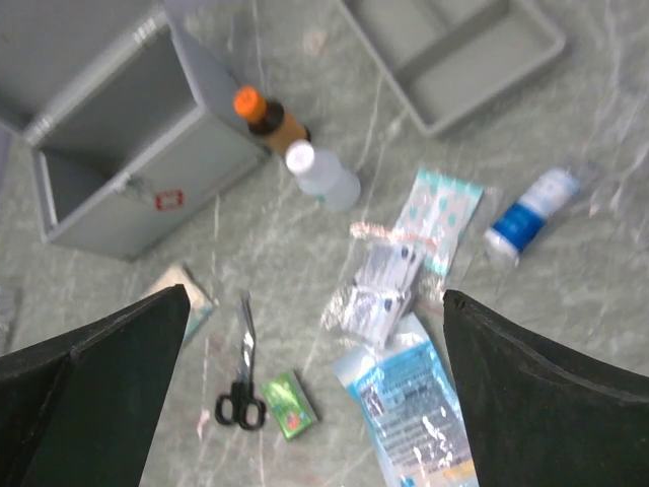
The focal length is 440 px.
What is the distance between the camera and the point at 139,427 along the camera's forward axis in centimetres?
11.4

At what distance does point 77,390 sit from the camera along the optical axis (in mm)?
86

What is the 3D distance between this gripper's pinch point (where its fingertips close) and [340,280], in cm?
30.7

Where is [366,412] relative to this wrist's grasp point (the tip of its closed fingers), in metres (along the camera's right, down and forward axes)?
(0.042, 0.133, 0.244)

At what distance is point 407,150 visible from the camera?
0.455m

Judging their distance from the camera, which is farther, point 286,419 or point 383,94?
point 383,94

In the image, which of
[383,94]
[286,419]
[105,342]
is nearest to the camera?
[105,342]

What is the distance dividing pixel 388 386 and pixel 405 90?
30.3cm

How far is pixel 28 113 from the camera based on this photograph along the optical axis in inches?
22.44

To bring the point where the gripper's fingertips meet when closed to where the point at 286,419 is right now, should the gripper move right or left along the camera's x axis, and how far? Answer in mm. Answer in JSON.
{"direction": "left", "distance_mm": 32}

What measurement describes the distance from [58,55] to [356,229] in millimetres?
423

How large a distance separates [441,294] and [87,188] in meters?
0.483

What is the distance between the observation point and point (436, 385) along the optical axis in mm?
381

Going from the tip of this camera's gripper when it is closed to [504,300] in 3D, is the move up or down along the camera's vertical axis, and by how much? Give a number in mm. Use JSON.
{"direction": "down", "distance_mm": 32}

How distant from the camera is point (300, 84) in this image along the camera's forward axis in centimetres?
53.8

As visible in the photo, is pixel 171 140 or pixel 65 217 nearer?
pixel 171 140

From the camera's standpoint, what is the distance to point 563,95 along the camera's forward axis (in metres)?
0.398

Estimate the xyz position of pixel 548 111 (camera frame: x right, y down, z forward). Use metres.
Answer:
(0.206, -0.122, 0.400)

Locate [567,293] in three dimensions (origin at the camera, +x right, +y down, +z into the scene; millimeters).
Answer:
(201, 42, 361)

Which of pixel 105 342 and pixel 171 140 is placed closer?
pixel 105 342

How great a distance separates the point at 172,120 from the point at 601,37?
519 millimetres

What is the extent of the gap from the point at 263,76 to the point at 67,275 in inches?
16.14

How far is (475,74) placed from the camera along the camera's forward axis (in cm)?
43.9

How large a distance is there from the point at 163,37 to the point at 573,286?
50.3 centimetres

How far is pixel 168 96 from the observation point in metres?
0.587

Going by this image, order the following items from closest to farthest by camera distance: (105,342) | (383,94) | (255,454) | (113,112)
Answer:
(105,342) → (255,454) → (383,94) → (113,112)

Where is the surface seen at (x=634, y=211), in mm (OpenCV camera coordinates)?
(252, -26, 353)
